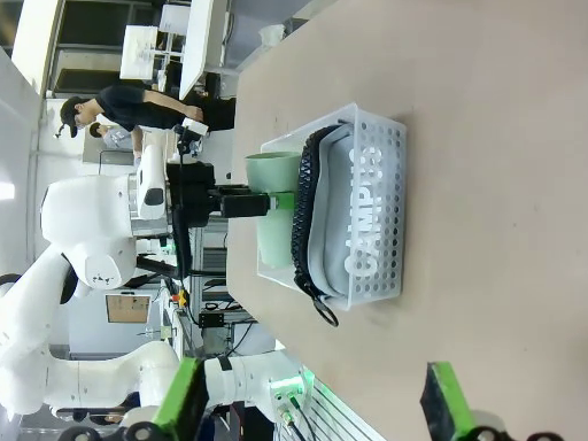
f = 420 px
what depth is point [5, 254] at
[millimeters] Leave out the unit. 3697
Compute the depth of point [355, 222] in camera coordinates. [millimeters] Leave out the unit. 410
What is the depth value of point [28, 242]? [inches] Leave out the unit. 180.2
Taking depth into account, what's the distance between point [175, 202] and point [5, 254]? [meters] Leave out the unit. 4.347
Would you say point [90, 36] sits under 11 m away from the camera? Yes
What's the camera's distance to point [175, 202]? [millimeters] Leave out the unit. 515
